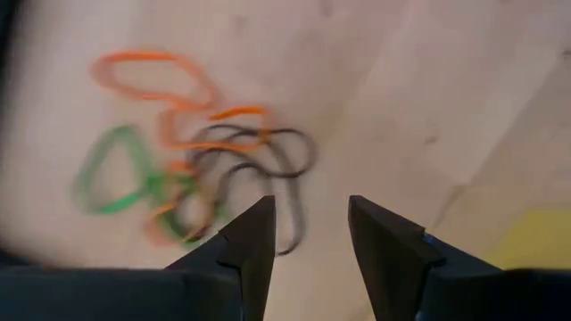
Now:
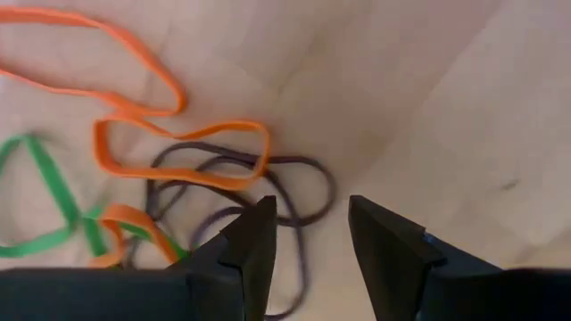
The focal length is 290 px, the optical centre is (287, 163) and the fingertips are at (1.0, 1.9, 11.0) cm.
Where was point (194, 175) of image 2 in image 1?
[223, 143]
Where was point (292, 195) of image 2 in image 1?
[286, 155]
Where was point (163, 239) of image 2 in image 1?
[204, 188]
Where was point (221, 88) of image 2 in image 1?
[237, 88]
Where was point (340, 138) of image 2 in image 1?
[312, 114]
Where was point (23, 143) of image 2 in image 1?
[122, 132]
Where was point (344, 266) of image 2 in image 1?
[331, 212]
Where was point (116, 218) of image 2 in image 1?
[176, 173]
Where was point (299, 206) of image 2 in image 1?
[291, 163]
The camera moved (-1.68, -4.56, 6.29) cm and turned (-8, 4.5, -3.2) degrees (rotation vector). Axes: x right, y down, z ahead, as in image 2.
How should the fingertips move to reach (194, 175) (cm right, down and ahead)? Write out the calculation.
Same point in image 1: (223, 143)
Lens distortion: small
With the camera's turn undone = (223, 143) rotated by (8, -4.5, 3.2) degrees = (199, 96)
Disparity in y = 96 - 175 = -79 px
Pixels from centre = 96 - 163 = -67 px
Depth = (focal length * move down - pixels from centre * move ahead) / disparity = (290 * (-4.56) - (-67) * 6.29) / (-79) = (-1322.4 - (-421.43)) / (-79) = -900.97 / (-79) = 11.4 cm
Right of the camera = (x - centre x) * depth / focal length = (194 - 287) * 11.4 / 290 = -3.7 cm
Down from the camera = (y - centre y) * depth / focal length = (175 - 163) * 11.4 / 290 = 0.5 cm
From the fingertips = (right, down, depth) - fingertips = (-3.7, 0.5, 11.4) - (1.0, 1.9, 11.0) = (-4.7, -1.4, 0.4) cm
Between the fingers? maybe
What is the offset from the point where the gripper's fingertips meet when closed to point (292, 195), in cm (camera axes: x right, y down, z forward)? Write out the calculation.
Same point in image 1: (286, 155)
Lens distortion: small
With the camera's turn undone = (286, 155) rotated by (8, -4.5, 3.2) degrees = (265, 113)
Disparity in y = 113 - 195 = -82 px
Pixels from centre = 113 - 163 = -50 px
Depth = (focal length * move down - pixels from centre * move ahead) / disparity = (290 * (-4.56) - (-50) * 6.29) / (-82) = (-1322.4 - (-314.5)) / (-82) = -1007.9 / (-82) = 12.3 cm
Right of the camera = (x - centre x) * depth / focal length = (292 - 287) * 12.3 / 290 = 0.2 cm
Down from the camera = (y - centre y) * depth / focal length = (195 - 163) * 12.3 / 290 = 1.4 cm
From the fingertips = (right, down, depth) - fingertips = (0.2, 1.4, 12.3) - (1.0, 1.9, 11.0) = (-0.8, -0.5, 1.3) cm
Between the fingers? maybe
